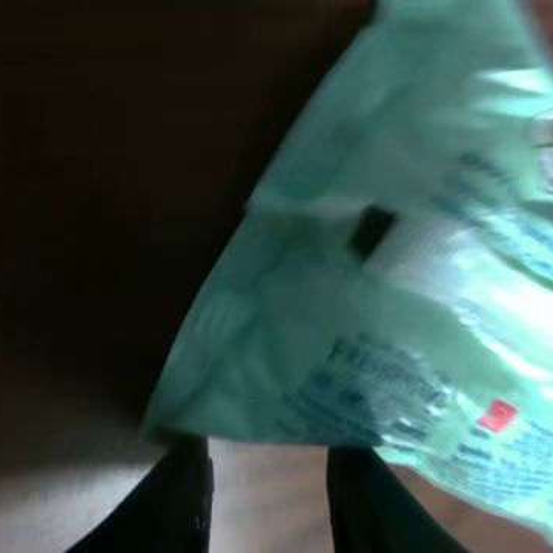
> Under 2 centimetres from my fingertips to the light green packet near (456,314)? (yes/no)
no
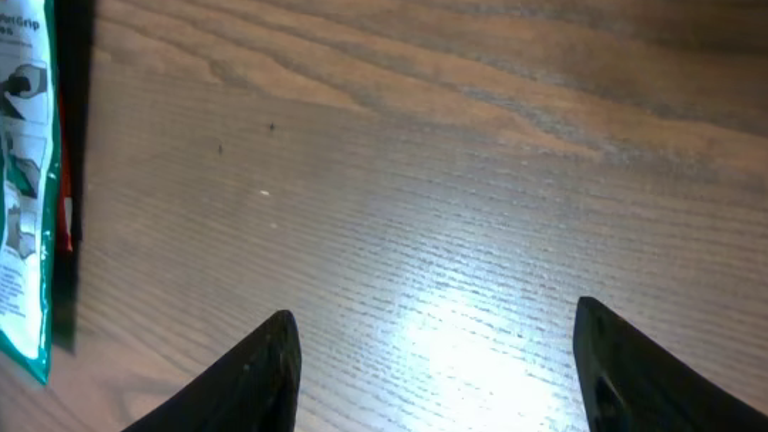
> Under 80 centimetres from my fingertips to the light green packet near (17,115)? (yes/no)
yes
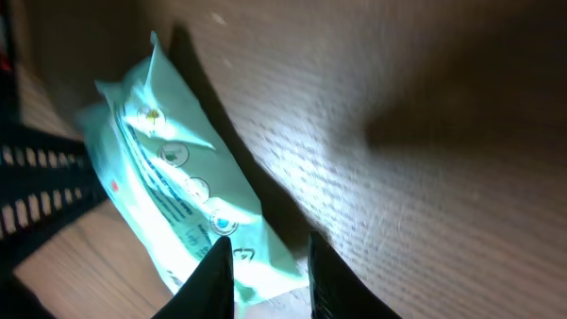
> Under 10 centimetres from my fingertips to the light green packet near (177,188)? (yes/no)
yes
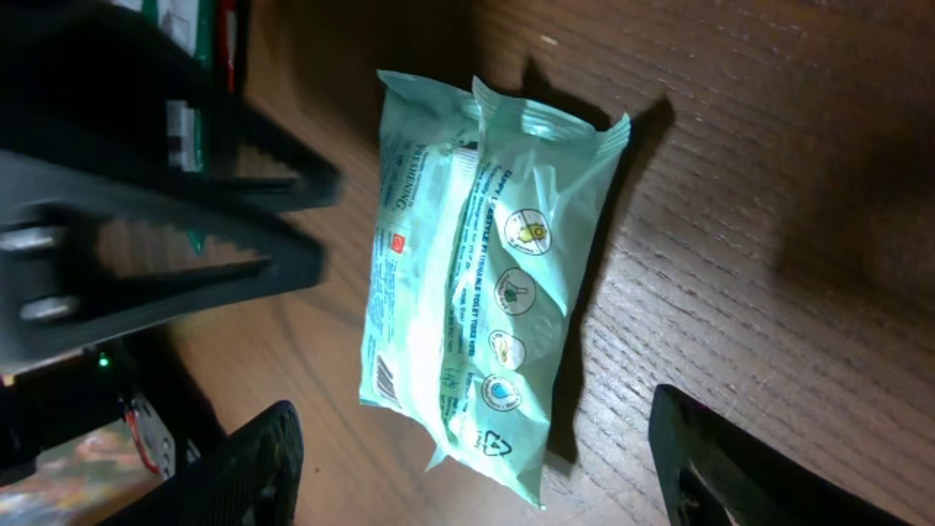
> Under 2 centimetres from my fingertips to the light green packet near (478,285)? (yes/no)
no
